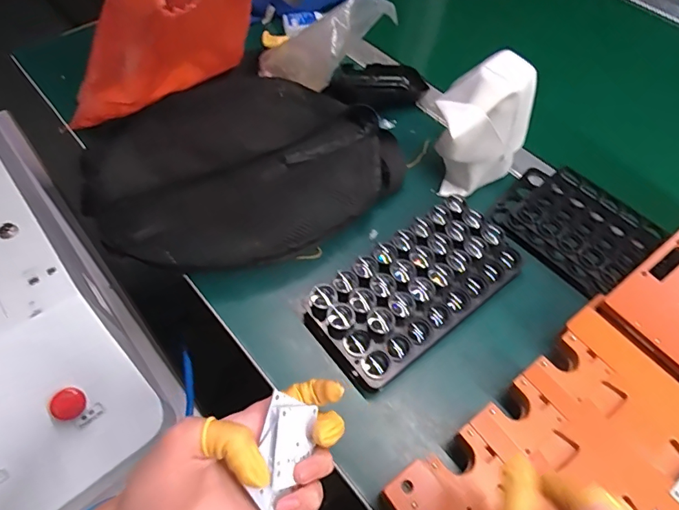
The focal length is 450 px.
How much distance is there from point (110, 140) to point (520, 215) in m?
0.447

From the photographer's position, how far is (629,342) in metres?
0.363

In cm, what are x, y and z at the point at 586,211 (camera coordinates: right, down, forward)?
(25.8, -4.5, 47.2)

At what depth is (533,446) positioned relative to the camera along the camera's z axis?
1.062 feet

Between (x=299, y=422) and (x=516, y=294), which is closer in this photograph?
(x=299, y=422)

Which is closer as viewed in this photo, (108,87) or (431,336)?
(431,336)

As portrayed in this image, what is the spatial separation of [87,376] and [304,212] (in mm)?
264

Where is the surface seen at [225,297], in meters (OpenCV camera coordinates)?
(-0.105, 0.039, 0.416)

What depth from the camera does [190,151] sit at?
45.4 centimetres

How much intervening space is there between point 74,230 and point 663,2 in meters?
1.018

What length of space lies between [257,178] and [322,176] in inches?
2.62

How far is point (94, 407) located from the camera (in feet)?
1.458

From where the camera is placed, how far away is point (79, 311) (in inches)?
17.00

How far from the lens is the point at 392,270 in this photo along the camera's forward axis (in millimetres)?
400

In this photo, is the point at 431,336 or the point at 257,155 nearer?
the point at 431,336

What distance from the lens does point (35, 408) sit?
42.2cm

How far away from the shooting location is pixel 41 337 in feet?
1.374

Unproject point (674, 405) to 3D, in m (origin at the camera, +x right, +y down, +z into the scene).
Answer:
(0.252, 0.113, 0.340)

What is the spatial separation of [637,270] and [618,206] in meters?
0.126

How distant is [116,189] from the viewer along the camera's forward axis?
0.427 meters

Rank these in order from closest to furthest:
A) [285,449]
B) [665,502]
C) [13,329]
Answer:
1. [285,449]
2. [665,502]
3. [13,329]

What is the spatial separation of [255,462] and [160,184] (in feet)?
0.966

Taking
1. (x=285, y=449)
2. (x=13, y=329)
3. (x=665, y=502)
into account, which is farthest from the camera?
(x=13, y=329)
